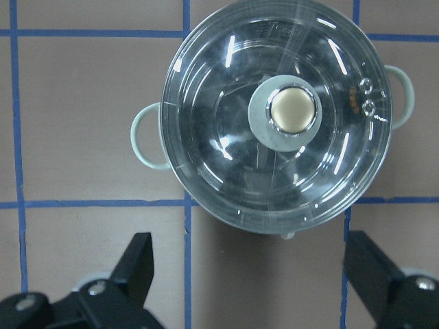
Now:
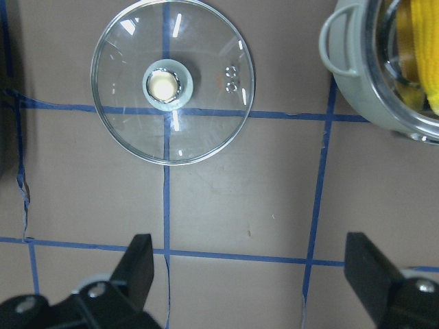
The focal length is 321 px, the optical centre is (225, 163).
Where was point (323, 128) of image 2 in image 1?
[183, 213]
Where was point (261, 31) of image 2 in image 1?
[113, 124]
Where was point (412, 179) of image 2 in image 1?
[278, 259]
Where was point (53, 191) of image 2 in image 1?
out of view
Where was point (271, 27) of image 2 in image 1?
[122, 120]
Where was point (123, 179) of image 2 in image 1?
out of view
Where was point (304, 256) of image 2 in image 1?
out of view
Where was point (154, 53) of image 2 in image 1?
[6, 147]
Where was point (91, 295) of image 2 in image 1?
on the gripper
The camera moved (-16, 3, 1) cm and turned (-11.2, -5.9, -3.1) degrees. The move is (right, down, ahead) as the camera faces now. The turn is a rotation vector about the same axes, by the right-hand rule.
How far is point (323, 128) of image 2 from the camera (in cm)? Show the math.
Match in image 1: (183, 213)
Lens distortion: small
With the camera's turn undone = (183, 213) rotated by (11.2, 5.9, 3.1) degrees = (216, 148)
Disparity in x = 216 - 323 = -107 px
Pixels from centre = 216 - 225 = -9 px
Depth = (focal length * move right - pixels from centre * move ahead) / disparity = (321 * (-16) - (-9) * 1) / (-107) = (-5136 - (-9)) / (-107) = -5127 / (-107) = 47.9 cm
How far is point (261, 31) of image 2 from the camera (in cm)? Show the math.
Match in image 1: (113, 124)
Lens distortion: small
With the camera's turn undone = (113, 124) rotated by (11.2, 5.9, 3.1) degrees = (149, 55)
Disparity in x = 149 - 261 = -112 px
Pixels from centre = 149 - 225 = -76 px
Depth = (focal length * move right - pixels from centre * move ahead) / disparity = (321 * (-16) - (-76) * 1) / (-112) = (-5136 - (-76)) / (-112) = -5060 / (-112) = 45.2 cm
